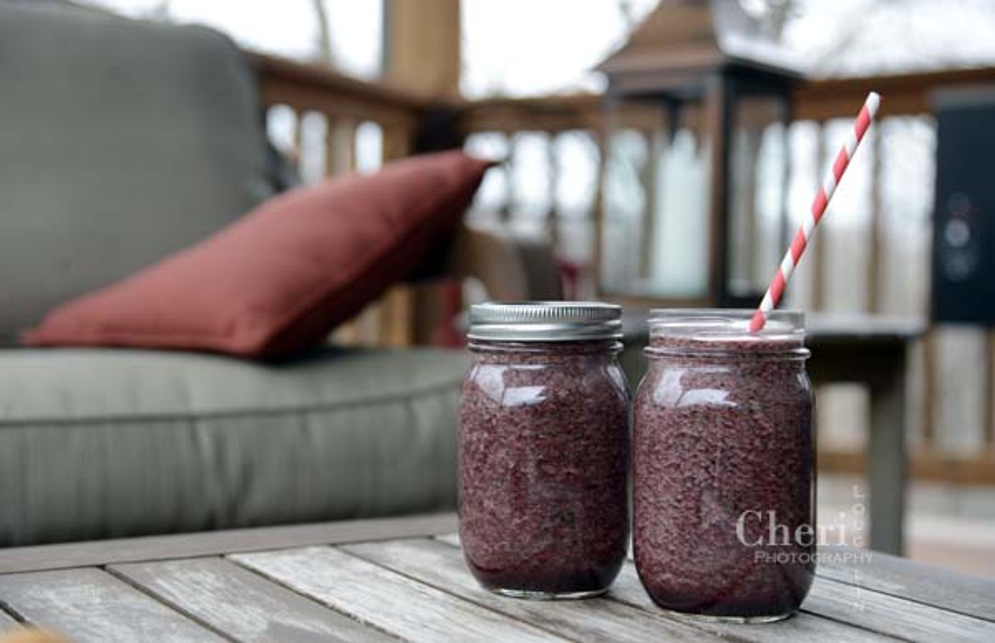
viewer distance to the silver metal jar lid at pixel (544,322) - 0.92 m
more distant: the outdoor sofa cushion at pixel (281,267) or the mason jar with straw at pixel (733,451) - the outdoor sofa cushion
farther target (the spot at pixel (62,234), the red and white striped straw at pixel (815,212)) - the spot at pixel (62,234)
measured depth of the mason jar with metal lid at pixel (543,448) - 0.91 m
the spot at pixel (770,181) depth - 2.06 m
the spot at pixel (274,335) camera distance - 1.51 m
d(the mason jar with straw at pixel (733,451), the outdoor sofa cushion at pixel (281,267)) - 0.75 m
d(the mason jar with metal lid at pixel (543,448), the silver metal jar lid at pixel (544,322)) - 0.06 m
